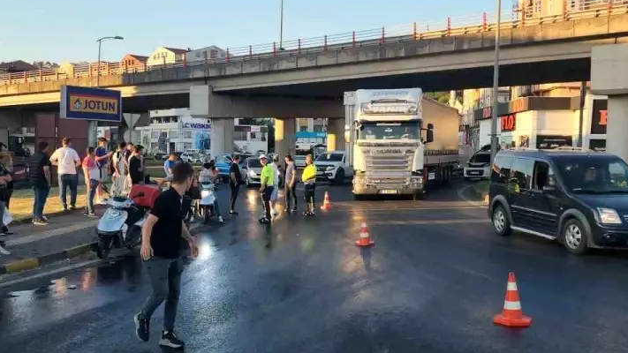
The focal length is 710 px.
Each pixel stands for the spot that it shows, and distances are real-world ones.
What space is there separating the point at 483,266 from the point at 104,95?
14.6 m

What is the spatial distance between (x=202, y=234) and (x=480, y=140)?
66.9 m

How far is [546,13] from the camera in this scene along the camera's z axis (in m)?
32.2

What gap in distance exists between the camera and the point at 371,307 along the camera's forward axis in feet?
27.5

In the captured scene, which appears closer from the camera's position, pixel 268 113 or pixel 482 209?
pixel 482 209

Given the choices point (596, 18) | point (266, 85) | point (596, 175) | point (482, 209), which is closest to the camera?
point (596, 175)

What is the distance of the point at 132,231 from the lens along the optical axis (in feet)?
41.2

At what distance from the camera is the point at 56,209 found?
755 inches

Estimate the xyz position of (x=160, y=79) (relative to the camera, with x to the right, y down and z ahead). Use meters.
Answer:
(-10.33, -6.49, 47.28)

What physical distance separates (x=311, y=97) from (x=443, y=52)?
17.7 meters

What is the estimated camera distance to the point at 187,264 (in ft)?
38.5

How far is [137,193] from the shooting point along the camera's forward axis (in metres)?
12.3

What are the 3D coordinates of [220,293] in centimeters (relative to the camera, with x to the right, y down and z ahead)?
(-124, 155, 930)

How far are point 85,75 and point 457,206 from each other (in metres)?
33.8

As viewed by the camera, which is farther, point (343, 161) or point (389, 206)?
point (343, 161)

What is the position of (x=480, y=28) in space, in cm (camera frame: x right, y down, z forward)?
(793, -703, 3409)

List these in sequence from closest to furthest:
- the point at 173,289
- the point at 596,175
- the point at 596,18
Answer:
the point at 173,289
the point at 596,175
the point at 596,18

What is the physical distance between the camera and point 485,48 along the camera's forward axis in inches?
1347

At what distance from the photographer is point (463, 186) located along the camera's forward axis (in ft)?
122

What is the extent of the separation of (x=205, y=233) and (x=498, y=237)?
6578 millimetres

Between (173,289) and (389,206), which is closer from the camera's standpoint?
(173,289)

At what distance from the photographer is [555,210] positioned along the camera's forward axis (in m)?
13.6

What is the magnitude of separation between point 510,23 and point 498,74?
8.37 feet
